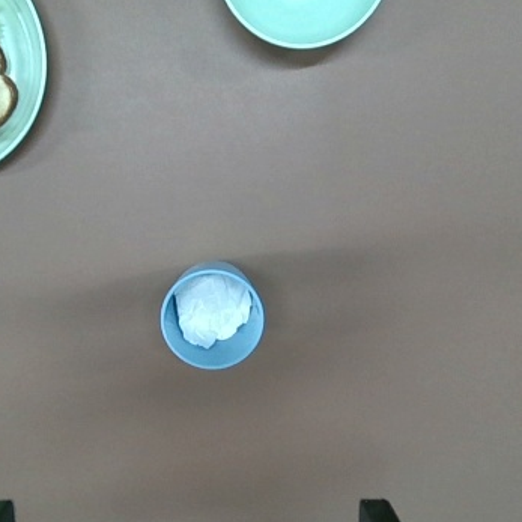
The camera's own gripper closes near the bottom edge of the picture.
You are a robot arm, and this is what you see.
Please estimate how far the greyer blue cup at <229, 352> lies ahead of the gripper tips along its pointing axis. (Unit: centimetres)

31.9 centimeters

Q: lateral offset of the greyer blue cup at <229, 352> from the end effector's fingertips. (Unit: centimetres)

Right 1.3 centimeters

